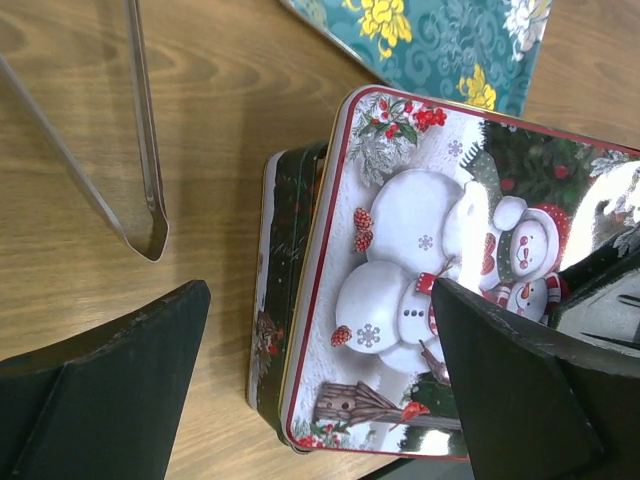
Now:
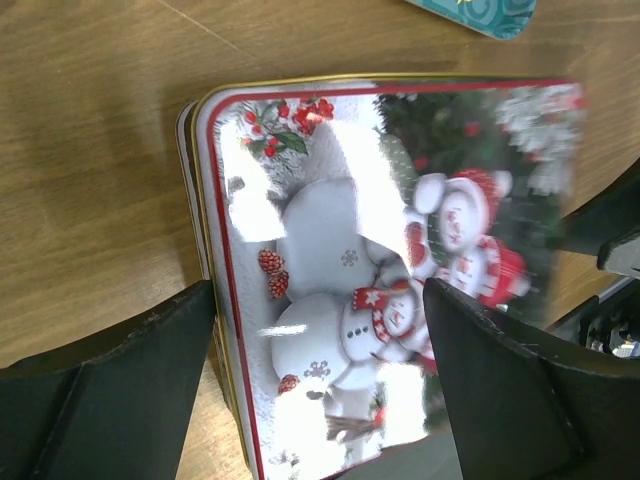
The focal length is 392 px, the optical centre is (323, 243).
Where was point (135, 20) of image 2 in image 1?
[319, 103]
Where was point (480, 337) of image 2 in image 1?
on the gripper
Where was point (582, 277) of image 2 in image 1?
hidden
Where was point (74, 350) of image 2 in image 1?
on the gripper
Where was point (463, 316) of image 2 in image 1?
on the gripper
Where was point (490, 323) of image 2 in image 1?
on the gripper
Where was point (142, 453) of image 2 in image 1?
on the gripper
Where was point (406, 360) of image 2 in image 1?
hidden
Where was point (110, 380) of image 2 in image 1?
on the gripper
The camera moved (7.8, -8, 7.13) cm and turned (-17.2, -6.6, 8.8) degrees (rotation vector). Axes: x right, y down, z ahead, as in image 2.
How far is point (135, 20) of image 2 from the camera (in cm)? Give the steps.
In image 1: (319, 103)
Lens distortion: small
Without the rotation = (319, 103) rotated by (17.2, 6.6, -8.8) degrees = (332, -52)
Shift in x = 332 - 135 = 197 px
Pixels from centre = 332 - 323 = 9 px
Depth = (focal length × move right - pixels from centre × move ahead) / shift = (392 × 7.8 - 9 × 7.13) / 197 = (3057.6 - 64.17) / 197 = 2993.43 / 197 = 15.2 cm
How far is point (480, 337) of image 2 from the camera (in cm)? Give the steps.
In image 1: it moves with the camera, so can't triangulate
Estimated depth ≈ 9.8 cm
